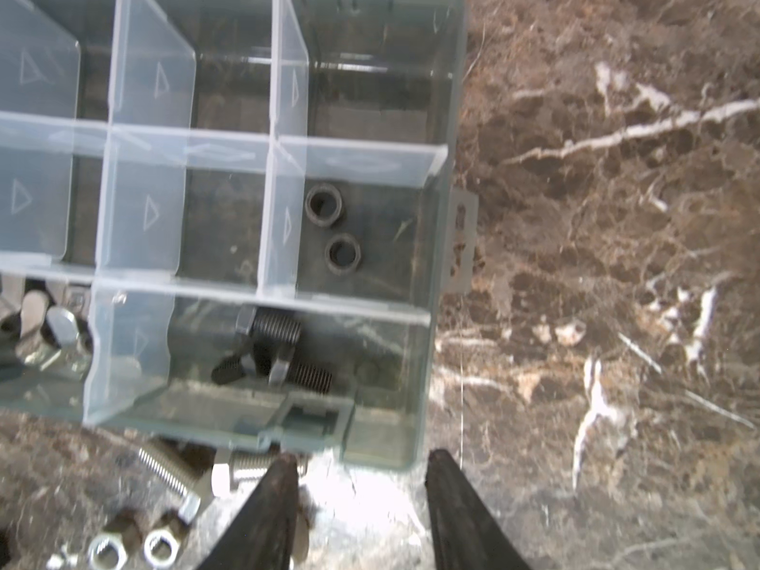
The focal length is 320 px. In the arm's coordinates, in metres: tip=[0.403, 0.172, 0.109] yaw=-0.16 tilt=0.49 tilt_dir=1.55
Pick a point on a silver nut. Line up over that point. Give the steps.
Silver nut: pixel (163, 542)
Spot straight below the gripper: (375, 381)
Gap right in the image ≈ -0.130 m
Gap up in the image ≈ -0.095 m
Image right, in the arm's axes = (cos(yaw), sin(yaw)) = (cos(-0.16), sin(-0.16)) = (0.987, -0.159)
Image up, in the arm's axes = (-sin(yaw), cos(yaw)) = (0.159, 0.987)
Move = gap right × image right + gap up × image up = -0.130 × (0.987, -0.159) + (-0.095) × (0.159, 0.987) = (-0.143, -0.073) m
New position = tip + move = (0.403, 0.172) + (-0.143, -0.073) = (0.260, 0.099) m
Distance to move = √((-0.143)² + (-0.073)²) = 0.161 m
Already lined up (within 0.02 m)? 0.161 ≥ 0.02, so no
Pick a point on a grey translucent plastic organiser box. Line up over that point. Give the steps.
Grey translucent plastic organiser box: pixel (249, 100)
Spot straight below the gripper: (375, 381)
Gap right in the image ≈ -0.075 m
Gap up in the image ≈ 0.154 m
Image right, in the arm's axes = (cos(yaw), sin(yaw)) = (cos(-0.16), sin(-0.16)) = (0.987, -0.159)
Image up, in the arm's axes = (-sin(yaw), cos(yaw)) = (0.159, 0.987)
Move = gap right × image right + gap up × image up = -0.075 × (0.987, -0.159) + 0.154 × (0.159, 0.987) = (-0.050, 0.164) m
New position = tip + move = (0.403, 0.172) + (-0.050, 0.164) = (0.353, 0.336) m
Distance to move = √((-0.050)² + 0.164²) = 0.171 m
Already lined up (within 0.02 m)? 0.171 ≥ 0.02, so no
